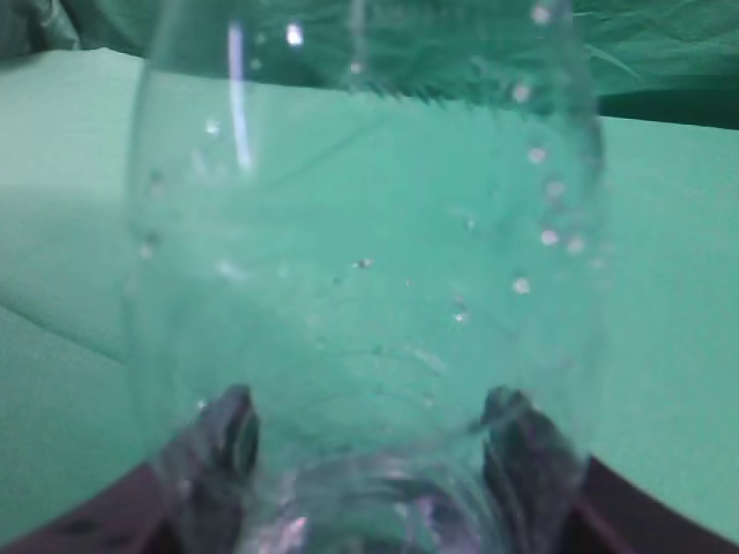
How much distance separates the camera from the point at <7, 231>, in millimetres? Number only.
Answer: 336
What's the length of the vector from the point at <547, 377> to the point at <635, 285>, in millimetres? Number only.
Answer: 68
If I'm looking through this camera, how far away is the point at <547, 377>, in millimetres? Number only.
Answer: 201
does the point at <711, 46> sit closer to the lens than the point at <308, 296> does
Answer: No
